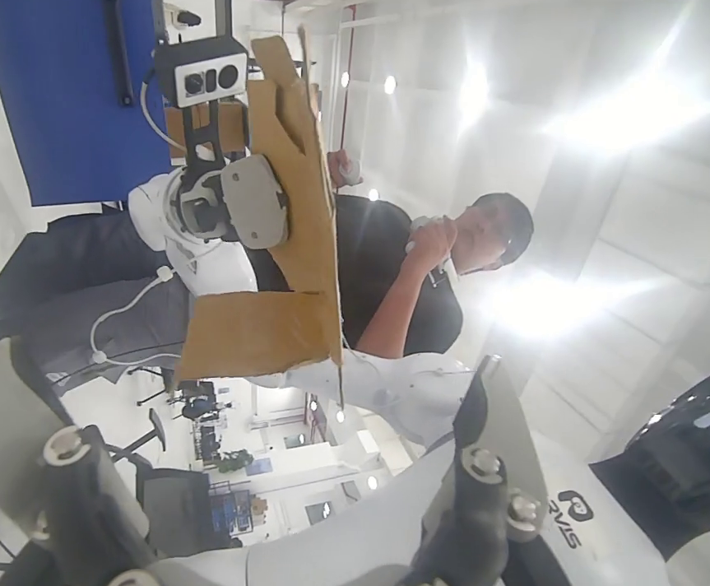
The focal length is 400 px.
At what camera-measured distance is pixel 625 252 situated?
14.825 feet

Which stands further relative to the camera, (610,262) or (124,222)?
(610,262)

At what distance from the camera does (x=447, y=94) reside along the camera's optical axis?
19.313 ft

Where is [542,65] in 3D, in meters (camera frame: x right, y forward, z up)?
(2.060, 4.958, 2.510)

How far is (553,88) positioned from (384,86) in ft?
8.91

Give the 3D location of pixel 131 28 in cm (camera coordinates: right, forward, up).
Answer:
(-29.1, 50.3, 35.1)

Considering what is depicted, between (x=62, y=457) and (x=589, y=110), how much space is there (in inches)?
222.54

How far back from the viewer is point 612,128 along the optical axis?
4.59 meters

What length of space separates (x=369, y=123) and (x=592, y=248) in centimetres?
405.1

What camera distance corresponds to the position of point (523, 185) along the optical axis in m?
5.15

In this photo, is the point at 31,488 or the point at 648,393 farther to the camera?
the point at 648,393

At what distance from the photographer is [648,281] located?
433.4 cm

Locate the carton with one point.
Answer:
(308, 248)

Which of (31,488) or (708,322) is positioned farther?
(708,322)

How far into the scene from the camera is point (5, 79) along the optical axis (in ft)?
1.39

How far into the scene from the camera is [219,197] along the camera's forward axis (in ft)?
0.99

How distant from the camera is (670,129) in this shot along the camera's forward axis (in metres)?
4.20

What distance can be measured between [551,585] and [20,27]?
2.193 ft
